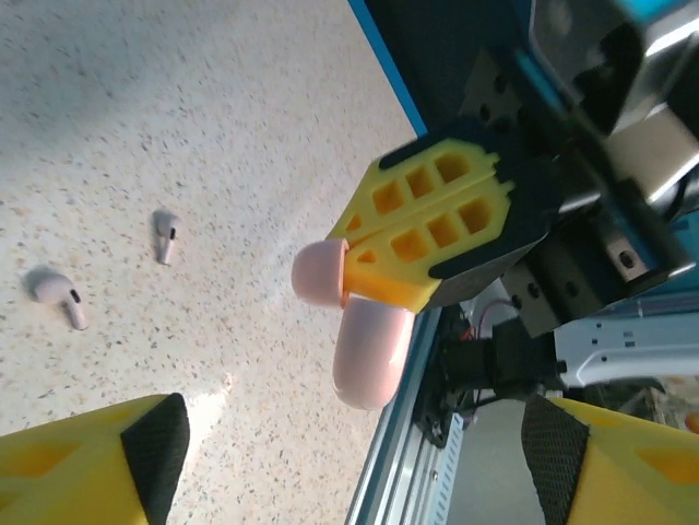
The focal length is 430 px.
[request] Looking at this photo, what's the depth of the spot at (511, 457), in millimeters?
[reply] It's 627 mm away.
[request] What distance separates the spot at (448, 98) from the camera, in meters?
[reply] Its depth is about 0.641 m.
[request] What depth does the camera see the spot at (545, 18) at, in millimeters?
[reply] 115 mm, roughly.
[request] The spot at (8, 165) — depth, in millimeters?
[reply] The spot at (8, 165) sits about 216 mm away.
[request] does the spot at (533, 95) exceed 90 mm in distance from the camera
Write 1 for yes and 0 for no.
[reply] 1
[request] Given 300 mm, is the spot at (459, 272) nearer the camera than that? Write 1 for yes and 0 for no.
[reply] 1
